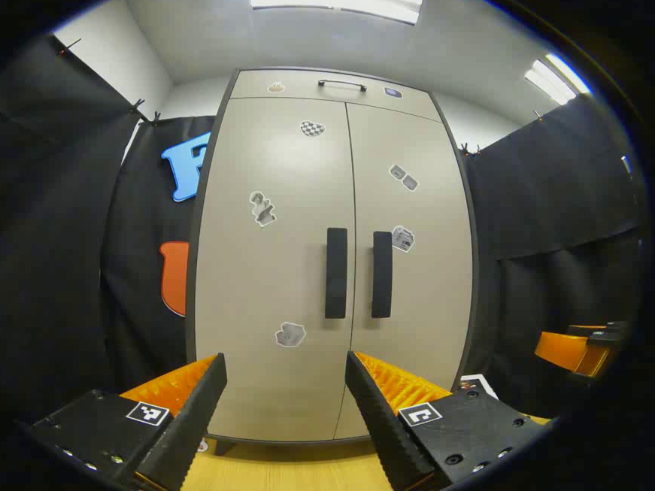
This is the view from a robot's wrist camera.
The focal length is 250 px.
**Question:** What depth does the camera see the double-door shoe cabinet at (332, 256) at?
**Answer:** Its depth is about 31 centimetres.

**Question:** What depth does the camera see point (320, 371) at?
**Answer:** Its depth is about 30 centimetres.

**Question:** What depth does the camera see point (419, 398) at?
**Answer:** Its depth is about 8 centimetres.

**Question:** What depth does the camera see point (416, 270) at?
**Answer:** Its depth is about 34 centimetres.

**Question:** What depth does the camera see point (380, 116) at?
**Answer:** Its depth is about 40 centimetres.

